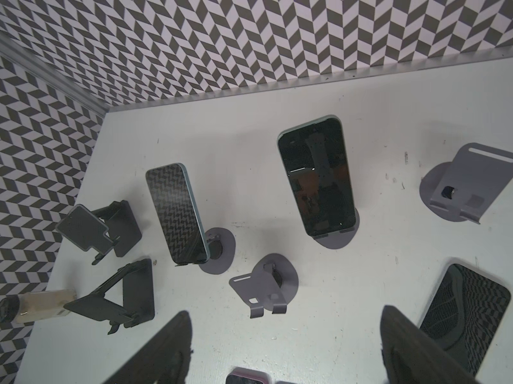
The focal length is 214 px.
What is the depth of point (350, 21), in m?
0.345
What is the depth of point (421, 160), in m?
0.346
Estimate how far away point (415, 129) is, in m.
0.363
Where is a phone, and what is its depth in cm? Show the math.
Pixel: (314, 176)
Opposite edges: (306, 123), (333, 231)
Span in the image = sqrt((333 - 306)**2 + (231 - 123)**2) = 111 px
Real span ~ 14.0 cm
Distance = focal length * real span / span in the image = 214 * 14.0 / 111 = 27.0 cm
